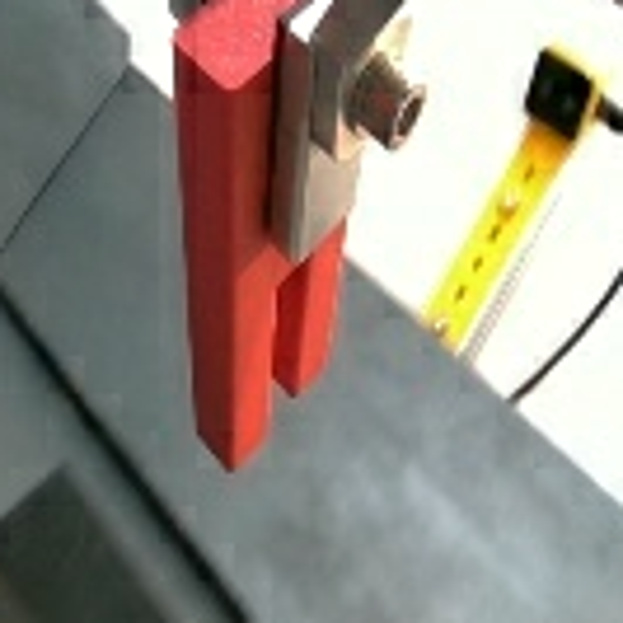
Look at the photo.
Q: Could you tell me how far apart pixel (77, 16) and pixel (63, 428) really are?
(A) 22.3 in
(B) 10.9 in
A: (B)
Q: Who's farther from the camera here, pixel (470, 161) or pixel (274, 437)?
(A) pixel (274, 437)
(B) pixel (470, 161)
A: (B)
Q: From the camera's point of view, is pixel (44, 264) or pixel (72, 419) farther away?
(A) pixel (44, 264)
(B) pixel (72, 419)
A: (A)
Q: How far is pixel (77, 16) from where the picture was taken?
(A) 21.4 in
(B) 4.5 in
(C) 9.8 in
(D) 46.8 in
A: (A)
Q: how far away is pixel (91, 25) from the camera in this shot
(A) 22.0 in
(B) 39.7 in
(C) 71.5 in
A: (A)
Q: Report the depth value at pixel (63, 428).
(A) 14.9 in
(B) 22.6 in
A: (A)
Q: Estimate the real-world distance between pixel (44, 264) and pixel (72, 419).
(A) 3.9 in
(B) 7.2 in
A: (A)
